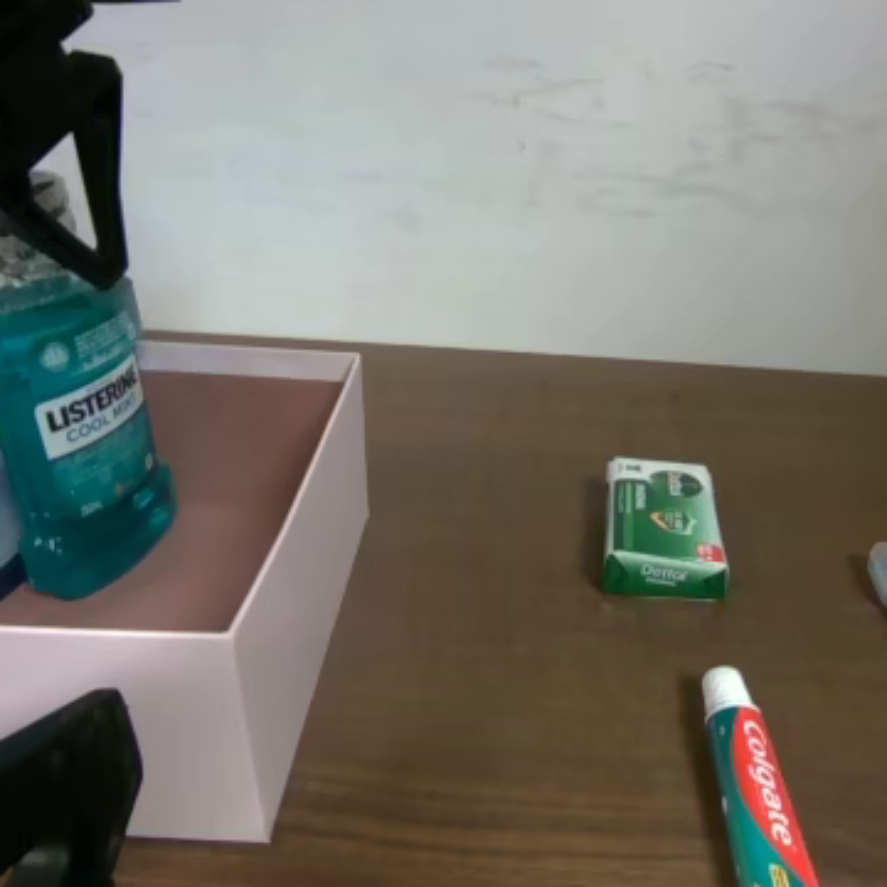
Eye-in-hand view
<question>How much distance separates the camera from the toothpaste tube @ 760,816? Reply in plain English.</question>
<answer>It's roughly 25.7 cm from the lens.</answer>
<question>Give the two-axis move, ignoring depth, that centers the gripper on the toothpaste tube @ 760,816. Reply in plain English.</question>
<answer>Adjust 7.7 cm to the right and 14.6 cm down.</answer>
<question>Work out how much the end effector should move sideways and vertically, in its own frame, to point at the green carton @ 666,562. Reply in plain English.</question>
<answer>To line the gripper up with the green carton @ 666,562 in its own frame, it should move 6.5 cm to the right and 13.1 cm down.</answer>
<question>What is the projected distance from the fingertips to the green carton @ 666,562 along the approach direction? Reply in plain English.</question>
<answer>Approximately 23.8 cm.</answer>
